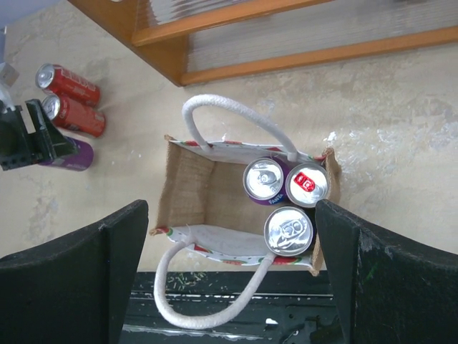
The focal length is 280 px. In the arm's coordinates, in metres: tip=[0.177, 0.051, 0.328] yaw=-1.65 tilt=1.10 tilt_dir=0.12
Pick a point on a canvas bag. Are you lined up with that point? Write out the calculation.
Canvas bag: pixel (189, 188)
Going straight down, the gripper lands at: (290, 215)
Offset right in the image ~ -0.163 m
Offset up in the image ~ 0.045 m
Image right, in the arm's axes = (cos(yaw), sin(yaw)) = (cos(-1.65), sin(-1.65)) = (-0.079, -0.997)
Image up, in the arm's axes = (-sin(yaw), cos(yaw)) = (0.997, -0.079)
Move = offset right * image right + offset up * image up = -0.163 * (-0.079, -0.997) + 0.045 * (0.997, -0.079) = (0.058, 0.159) m
Target = tip + move = (0.177, 0.051) + (0.058, 0.159) = (0.235, 0.210) m
Distance to move = sqrt(0.058**2 + 0.159**2) = 0.169 m
Lined up (within 0.02 m)? 0.169 >= 0.02, so no
